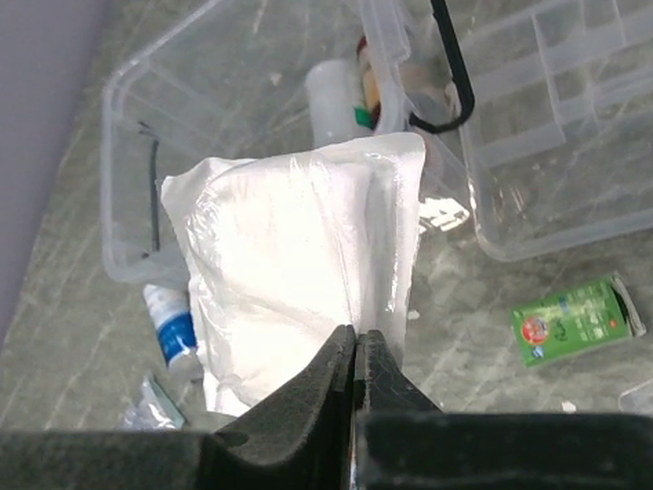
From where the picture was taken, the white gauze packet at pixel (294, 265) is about 16.5cm away.
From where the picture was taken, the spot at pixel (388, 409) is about 8.6cm away.
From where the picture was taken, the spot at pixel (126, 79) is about 40.1cm away.
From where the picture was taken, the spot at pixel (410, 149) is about 14.7cm away.
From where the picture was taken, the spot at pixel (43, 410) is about 57.4cm away.
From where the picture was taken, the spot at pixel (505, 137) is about 34.5cm away.
